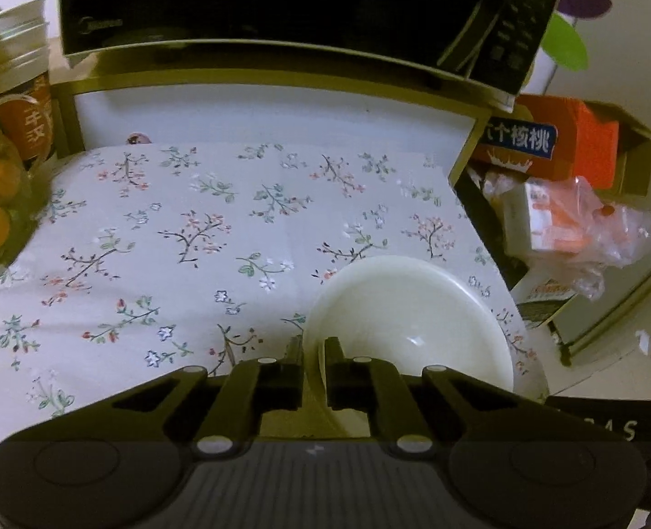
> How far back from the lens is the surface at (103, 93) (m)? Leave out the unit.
0.257
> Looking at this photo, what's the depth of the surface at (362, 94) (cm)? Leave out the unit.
32.9
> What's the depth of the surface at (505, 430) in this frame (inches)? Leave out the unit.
2.3
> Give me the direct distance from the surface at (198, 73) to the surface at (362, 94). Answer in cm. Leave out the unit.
17.2
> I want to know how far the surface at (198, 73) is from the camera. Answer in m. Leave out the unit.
0.275
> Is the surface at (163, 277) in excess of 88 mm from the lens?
Yes
